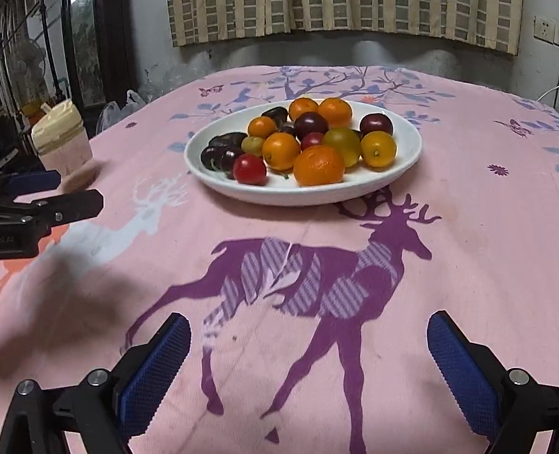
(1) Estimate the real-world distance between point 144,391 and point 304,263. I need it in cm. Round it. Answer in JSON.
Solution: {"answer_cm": 15}
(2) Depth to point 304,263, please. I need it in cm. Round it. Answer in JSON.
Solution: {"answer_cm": 21}
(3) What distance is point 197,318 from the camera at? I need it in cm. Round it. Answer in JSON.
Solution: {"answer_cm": 19}
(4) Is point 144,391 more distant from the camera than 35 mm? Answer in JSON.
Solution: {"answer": true}
